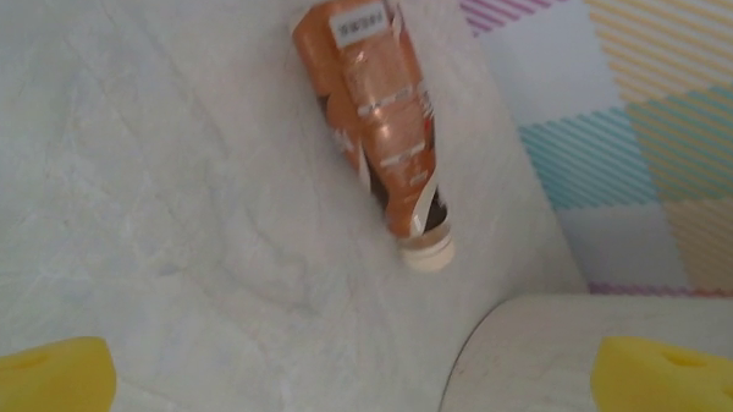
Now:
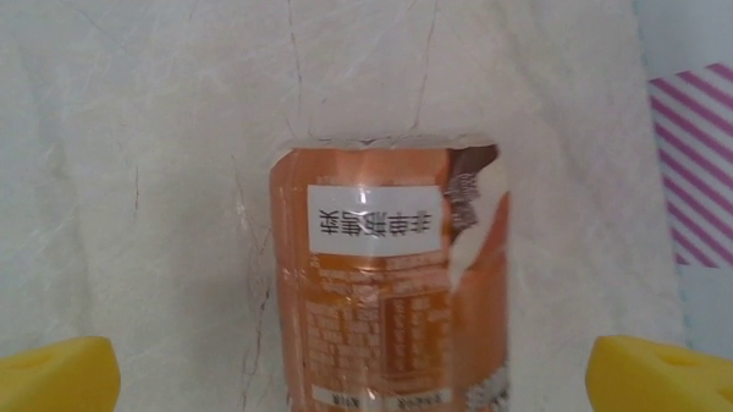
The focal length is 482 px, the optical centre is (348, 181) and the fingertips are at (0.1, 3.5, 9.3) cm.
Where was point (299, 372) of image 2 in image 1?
[348, 108]
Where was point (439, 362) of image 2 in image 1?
[403, 75]
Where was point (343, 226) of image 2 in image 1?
[351, 29]
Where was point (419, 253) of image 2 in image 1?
[382, 31]
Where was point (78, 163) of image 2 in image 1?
[183, 62]
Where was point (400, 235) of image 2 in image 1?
[373, 25]
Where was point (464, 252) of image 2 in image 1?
[396, 26]
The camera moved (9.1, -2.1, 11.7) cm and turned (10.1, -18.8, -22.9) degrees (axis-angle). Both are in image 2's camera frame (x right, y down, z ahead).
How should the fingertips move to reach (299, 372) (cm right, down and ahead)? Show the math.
Same point in image 1: (348, 108)
Lens distortion: small
Without the rotation = (348, 108) rotated by (-10.1, 18.8, 22.9) degrees = (521, 229)
Shift in x = 521 - 299 = 222 px
Pixels from centre = 521 - 348 = 173 px
Depth = (focal length * move right - pixels from centre * move ahead) / shift = (482 * 9.1 - 173 * 11.7) / 222 = (4386.2 - 2024.1) / 222 = 2362.1 / 222 = 10.6 cm
Right of the camera = (x - centre x) * depth / focal length = (299 - 348) * 10.6 / 482 = -1.1 cm
Down from the camera = (y - centre y) * depth / focal length = (372 - 181) * 10.6 / 482 = 4.2 cm
From the fingertips = (right, down, depth) - fingertips = (-1.1, 4.2, 10.6) - (0.1, 3.5, 9.3) = (-1.2, 0.7, 1.3) cm
If I closed now, would that point be between the fingertips? maybe
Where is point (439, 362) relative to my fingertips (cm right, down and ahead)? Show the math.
Same point in image 1: (403, 75)
Lens distortion: small
Without the rotation = (403, 75) rotated by (-10.1, 18.8, 22.9) degrees = (594, 219)
Shift in x = 594 - 439 = 155 px
Pixels from centre = 594 - 348 = 246 px
Depth = (focal length * move right - pixels from centre * move ahead) / shift = (482 * 9.1 - 246 * 11.7) / 155 = (4386.2 - 2878.2) / 155 = 1508 / 155 = 9.7 cm
Right of the camera = (x - centre x) * depth / focal length = (439 - 348) * 9.7 / 482 = 1.8 cm
Down from the camera = (y - centre y) * depth / focal length = (362 - 181) * 9.7 / 482 = 3.6 cm
From the fingertips = (right, down, depth) - fingertips = (1.8, 3.6, 9.7) - (0.1, 3.5, 9.3) = (1.7, 0.1, 0.4) cm
If I closed now, would that point be between the fingertips? yes
